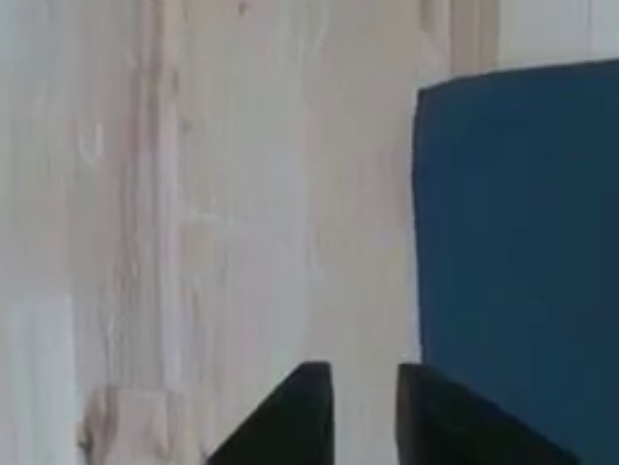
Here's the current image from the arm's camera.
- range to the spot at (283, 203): 24.0 cm.
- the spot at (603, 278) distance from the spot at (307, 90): 10.0 cm.
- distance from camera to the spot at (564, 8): 21.0 cm.
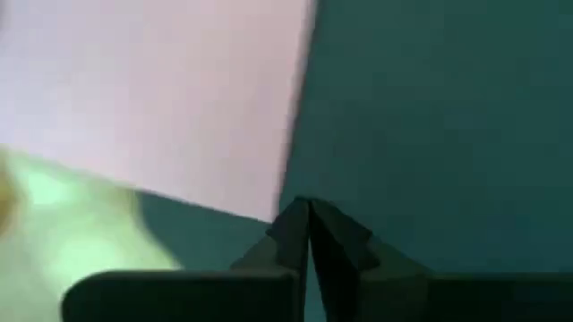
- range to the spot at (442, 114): 12.5 cm.
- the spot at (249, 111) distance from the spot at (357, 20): 7.1 cm.
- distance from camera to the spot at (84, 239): 20.0 cm.
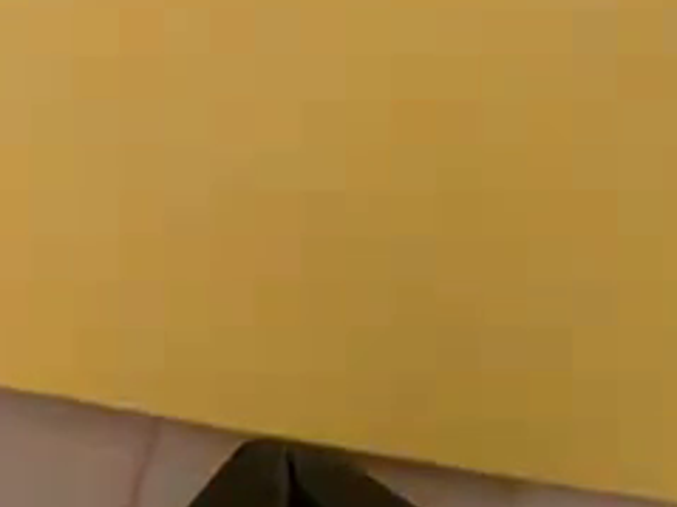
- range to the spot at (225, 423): 10.4 cm.
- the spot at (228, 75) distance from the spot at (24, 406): 4.9 cm.
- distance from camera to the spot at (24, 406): 10.5 cm.
